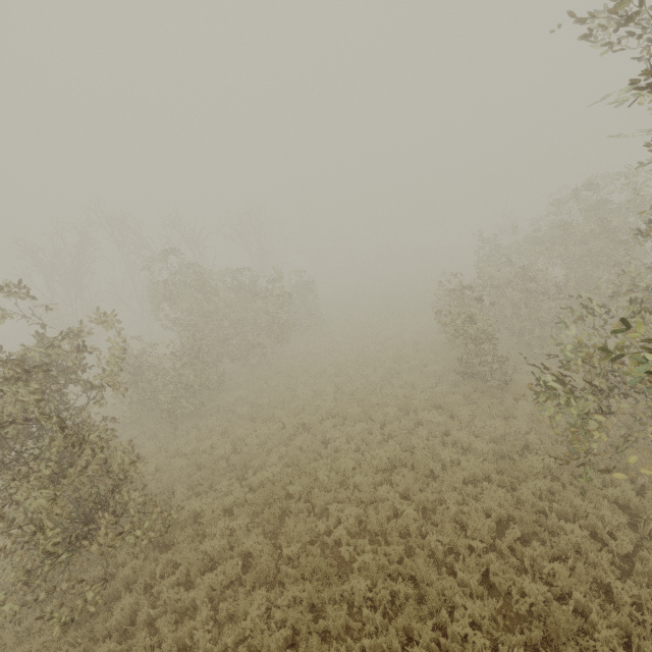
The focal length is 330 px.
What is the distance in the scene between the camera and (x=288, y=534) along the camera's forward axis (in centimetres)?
857

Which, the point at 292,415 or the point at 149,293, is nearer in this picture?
the point at 292,415

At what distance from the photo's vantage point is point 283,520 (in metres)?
9.45

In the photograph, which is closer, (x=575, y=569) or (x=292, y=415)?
(x=575, y=569)

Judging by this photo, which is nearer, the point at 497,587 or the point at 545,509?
the point at 497,587

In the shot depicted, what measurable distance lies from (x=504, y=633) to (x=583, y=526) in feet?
10.7

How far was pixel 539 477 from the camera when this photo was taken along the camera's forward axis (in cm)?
891

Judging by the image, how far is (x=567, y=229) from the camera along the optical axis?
1458cm

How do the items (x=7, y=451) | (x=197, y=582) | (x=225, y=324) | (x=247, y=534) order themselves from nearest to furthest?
(x=7, y=451) → (x=197, y=582) → (x=247, y=534) → (x=225, y=324)

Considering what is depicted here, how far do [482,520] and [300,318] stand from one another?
17.7m

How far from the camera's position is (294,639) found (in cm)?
663

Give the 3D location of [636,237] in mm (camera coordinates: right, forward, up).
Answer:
(9530, 10016, 2707)

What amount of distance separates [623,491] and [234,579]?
10.0 meters

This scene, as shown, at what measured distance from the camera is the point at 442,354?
56.4 feet

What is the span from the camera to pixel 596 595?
641 cm

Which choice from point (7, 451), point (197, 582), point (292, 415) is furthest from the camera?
point (292, 415)

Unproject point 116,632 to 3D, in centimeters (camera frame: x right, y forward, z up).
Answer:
(-450, 701, -658)

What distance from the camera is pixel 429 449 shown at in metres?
10.9

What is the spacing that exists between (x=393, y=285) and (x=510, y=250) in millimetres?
16469

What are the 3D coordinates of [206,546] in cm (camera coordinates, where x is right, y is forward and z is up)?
(-312, 851, -576)

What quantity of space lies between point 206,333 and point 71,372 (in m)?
8.90
